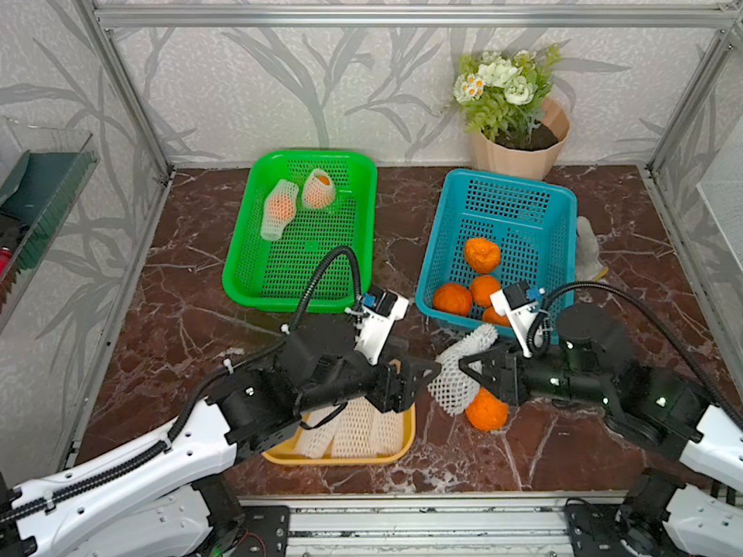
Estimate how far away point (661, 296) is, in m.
1.010
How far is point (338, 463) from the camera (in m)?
0.808
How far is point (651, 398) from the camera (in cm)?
54.4
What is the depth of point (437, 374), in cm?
69.6
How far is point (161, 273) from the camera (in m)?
1.045
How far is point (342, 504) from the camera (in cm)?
77.9
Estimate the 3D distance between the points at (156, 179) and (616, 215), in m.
1.074
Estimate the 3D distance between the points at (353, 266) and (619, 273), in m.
0.656
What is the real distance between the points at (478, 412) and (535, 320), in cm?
24.7
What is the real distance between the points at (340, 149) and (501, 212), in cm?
40.8
